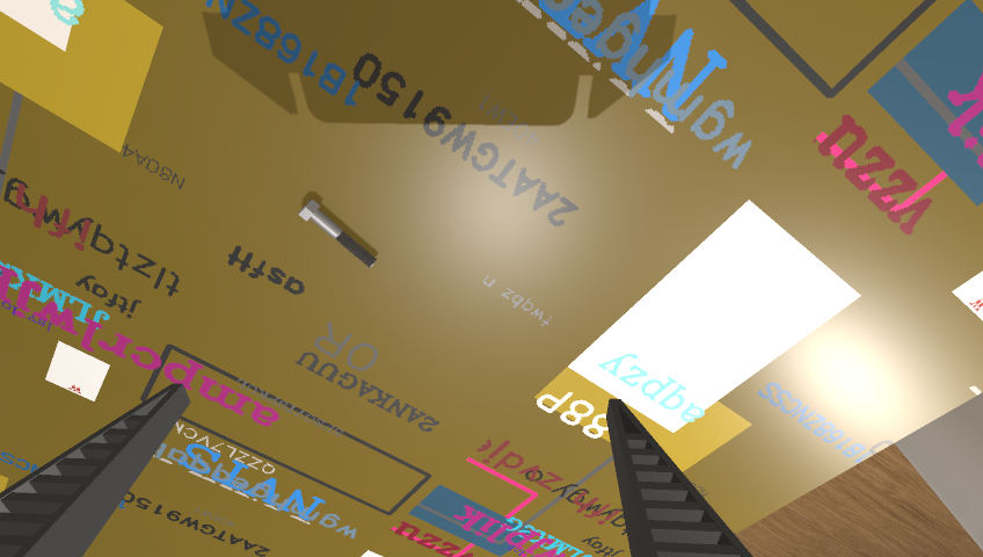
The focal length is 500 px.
Query: Distance and direction, both horizontal and vertical, from the gripper's aim to the spot at (661, 152)? Round it. Say it as you would aloud.
Result: right by three inches and up by one inch
Query: Distance and direction, both horizontal and vertical, from the gripper's aim to the spot at (335, 516)? Round it. Say it as you would aloud.
Result: left by three inches and down by eight inches
Query: find the forward offset of the bolt at (335, 232) from the fingertips along the gripper's axis
Round it. Say it as you would aloud.
Result: four inches
Query: Need depth of the spot at (89, 353) from the camera. Round it. Say it as you would aloud.
Result: nine inches
